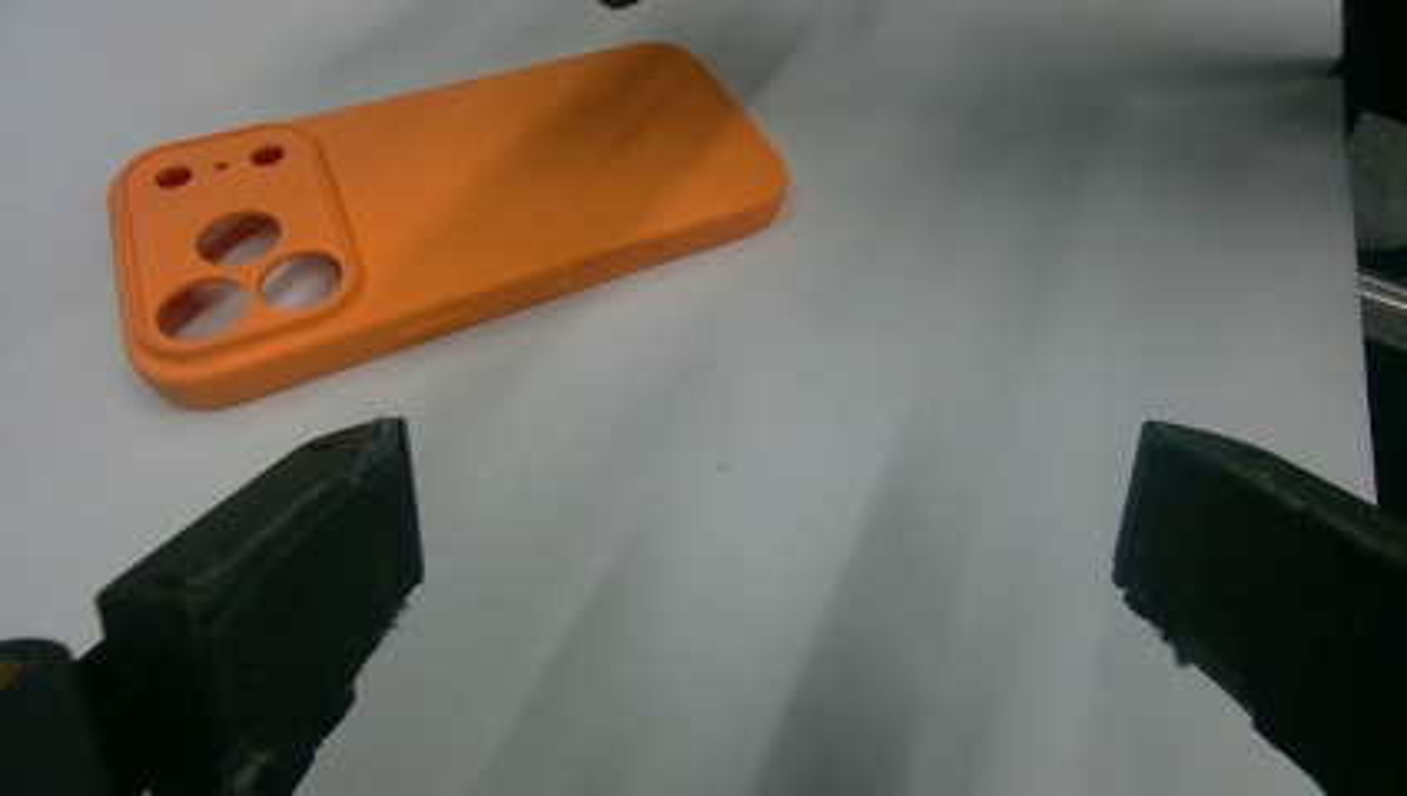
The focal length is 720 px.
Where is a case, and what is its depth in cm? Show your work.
Location: (449, 207)
Endpoints: (120, 292), (775, 150)
Size in the image = √((775 - 120)² + (292 - 150)²) = 670 px
Physical size ≈ 15.2 cm
Depth = focal length · physical size / size in the image = 720 · 15.2 / 670 = 16.3 cm
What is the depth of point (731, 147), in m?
0.189
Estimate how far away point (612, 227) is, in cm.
17.0
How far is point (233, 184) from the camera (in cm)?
16.5
